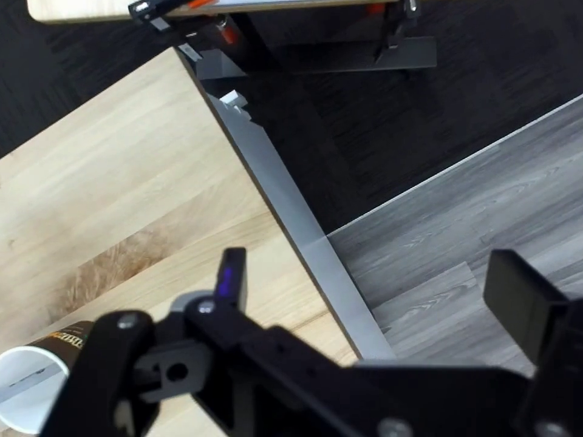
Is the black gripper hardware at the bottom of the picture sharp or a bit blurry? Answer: A bit blurry
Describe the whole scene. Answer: The view looks down past black gripper parts at a light wooden tabletop with a dark edge. A brown paper cup with a white inside is in the lower left corner. Beyond the table, the floor is part dark carpet and part grey wood-look planks, and another wooden surface shows along the top.
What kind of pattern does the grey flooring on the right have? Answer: Wood grain planks
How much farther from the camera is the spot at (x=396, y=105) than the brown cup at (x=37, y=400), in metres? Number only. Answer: 0.88
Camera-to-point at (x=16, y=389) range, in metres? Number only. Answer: 0.44
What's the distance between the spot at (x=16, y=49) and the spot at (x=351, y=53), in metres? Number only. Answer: 1.07
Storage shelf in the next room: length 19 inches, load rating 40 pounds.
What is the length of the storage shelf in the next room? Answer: 19 inches
